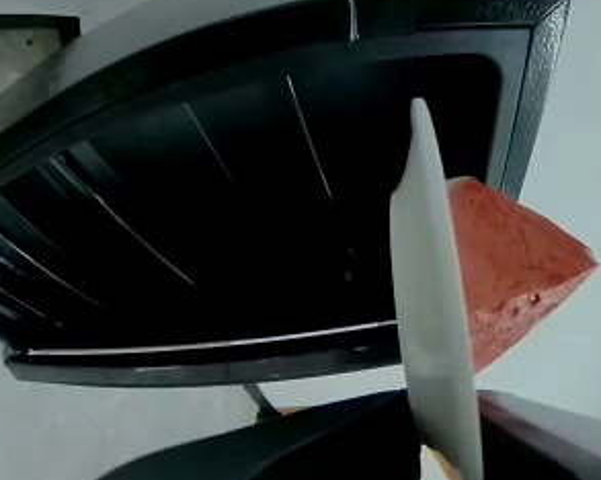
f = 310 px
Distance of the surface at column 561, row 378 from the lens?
~1219 millimetres.
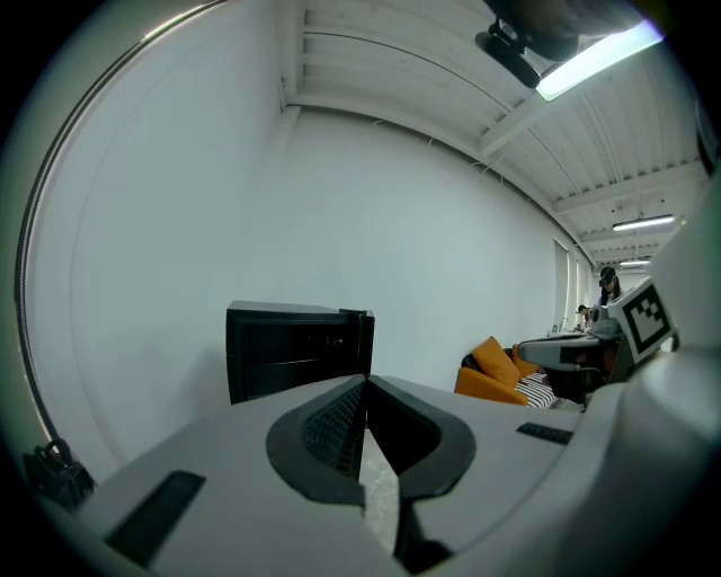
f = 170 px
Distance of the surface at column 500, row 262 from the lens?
~1535 millimetres.
